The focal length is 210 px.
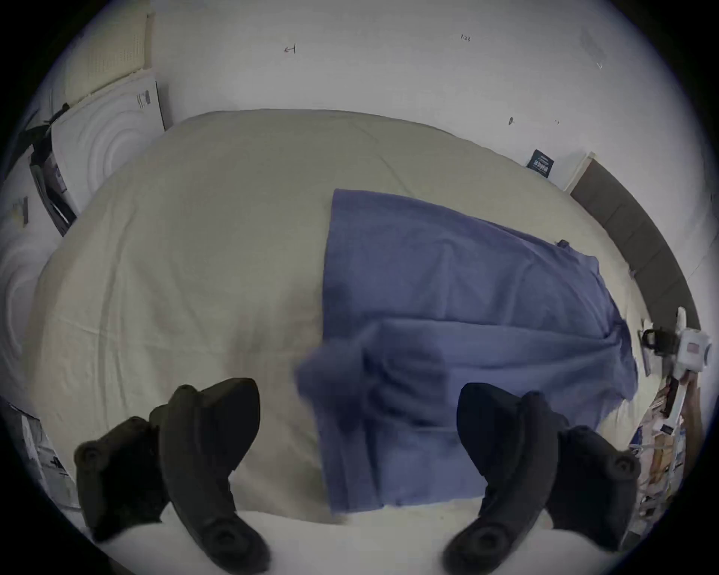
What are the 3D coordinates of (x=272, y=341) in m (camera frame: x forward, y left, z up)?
(0.147, 0.066, -0.040)

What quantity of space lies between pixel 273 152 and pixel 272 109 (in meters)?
0.56

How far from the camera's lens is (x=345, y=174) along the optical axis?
289 millimetres

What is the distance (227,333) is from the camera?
144 millimetres

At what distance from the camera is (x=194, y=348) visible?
13.1 cm

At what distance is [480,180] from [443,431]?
1.605ft

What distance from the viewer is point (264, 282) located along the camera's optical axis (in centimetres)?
17.2

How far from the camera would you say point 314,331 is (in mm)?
157

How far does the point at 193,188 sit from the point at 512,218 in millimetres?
546

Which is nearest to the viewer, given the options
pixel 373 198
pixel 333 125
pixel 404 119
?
pixel 373 198

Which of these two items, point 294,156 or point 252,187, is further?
point 294,156

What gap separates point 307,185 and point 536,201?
615mm

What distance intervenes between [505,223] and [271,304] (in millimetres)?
372

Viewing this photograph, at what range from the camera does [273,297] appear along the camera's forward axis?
0.545ft

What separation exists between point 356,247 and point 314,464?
0.18 meters

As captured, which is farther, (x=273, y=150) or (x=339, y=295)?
(x=273, y=150)

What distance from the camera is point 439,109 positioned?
632 mm

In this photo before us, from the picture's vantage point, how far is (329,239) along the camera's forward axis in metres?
0.21

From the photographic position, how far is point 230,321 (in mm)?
149

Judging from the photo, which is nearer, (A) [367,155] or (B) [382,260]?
(B) [382,260]

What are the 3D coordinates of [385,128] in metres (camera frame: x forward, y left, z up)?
(0.514, -0.077, 0.475)

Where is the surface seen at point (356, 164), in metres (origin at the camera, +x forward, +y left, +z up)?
(0.314, 0.006, 0.205)

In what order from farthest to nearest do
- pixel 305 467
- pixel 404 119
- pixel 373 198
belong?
1. pixel 404 119
2. pixel 373 198
3. pixel 305 467
